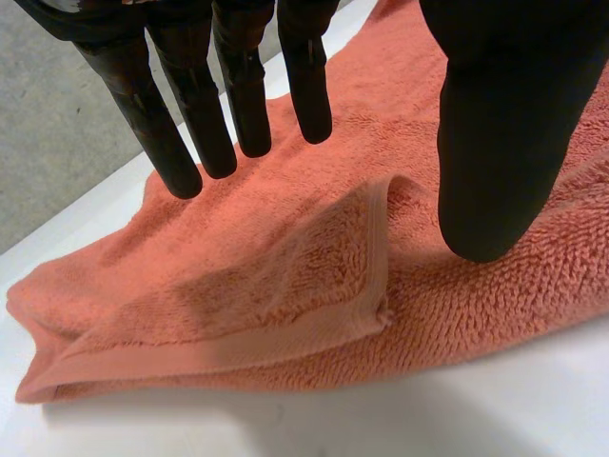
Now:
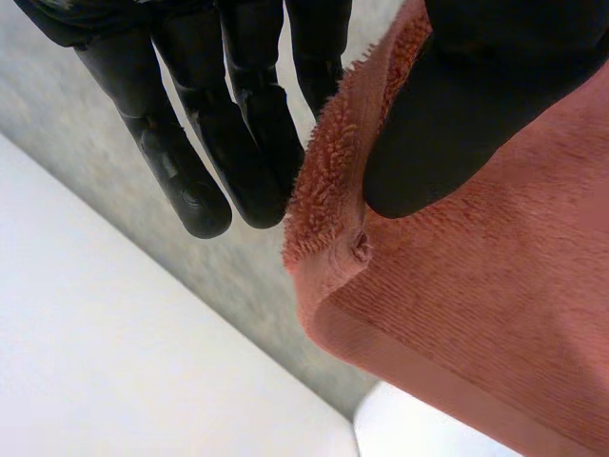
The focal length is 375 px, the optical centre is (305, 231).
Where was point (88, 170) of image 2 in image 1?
out of view
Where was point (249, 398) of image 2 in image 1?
out of view
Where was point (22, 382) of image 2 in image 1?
out of view
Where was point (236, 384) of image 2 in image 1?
out of view
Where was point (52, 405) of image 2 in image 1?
out of view
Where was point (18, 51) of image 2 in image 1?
out of view
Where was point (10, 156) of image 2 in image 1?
out of view
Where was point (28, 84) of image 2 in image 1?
out of view
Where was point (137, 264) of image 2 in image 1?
out of view
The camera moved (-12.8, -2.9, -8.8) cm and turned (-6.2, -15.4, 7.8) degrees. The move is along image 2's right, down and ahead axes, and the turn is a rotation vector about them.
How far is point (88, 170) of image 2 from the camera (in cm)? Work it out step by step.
Match in image 1: out of view, so can't triangulate
Depth by eye ≈ 72.1 cm
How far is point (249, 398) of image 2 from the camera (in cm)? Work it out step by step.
Match in image 1: out of view, so can't triangulate
Depth by eye ≈ 59.4 cm
